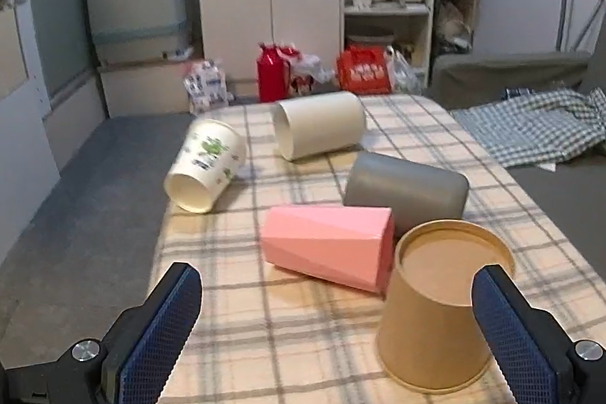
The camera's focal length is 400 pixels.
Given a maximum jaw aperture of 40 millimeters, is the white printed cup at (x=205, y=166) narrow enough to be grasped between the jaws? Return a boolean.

False

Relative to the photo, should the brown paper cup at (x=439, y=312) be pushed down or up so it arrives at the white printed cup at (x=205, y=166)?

up

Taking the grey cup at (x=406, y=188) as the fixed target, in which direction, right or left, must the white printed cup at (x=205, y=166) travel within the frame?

right

